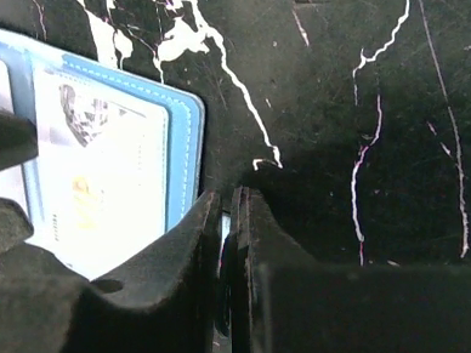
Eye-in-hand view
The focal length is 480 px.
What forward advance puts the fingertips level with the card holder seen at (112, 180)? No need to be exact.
16 millimetres

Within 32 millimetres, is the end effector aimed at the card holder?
no

